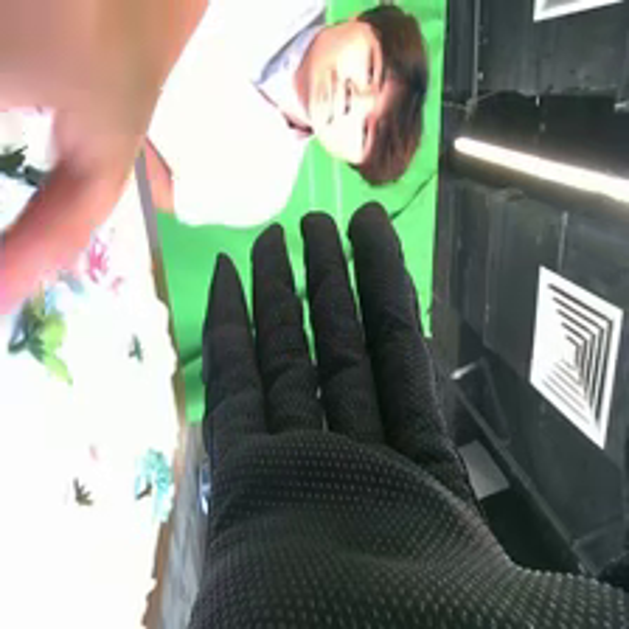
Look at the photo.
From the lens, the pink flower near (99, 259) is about 0.26 m away.
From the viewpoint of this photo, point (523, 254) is 2.09 m away.
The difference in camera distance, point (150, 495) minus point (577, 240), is -1.47 m.
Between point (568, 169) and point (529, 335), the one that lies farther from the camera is point (529, 335).
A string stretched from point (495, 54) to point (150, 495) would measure 2.61 m.
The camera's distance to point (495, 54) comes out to 2.20 m.
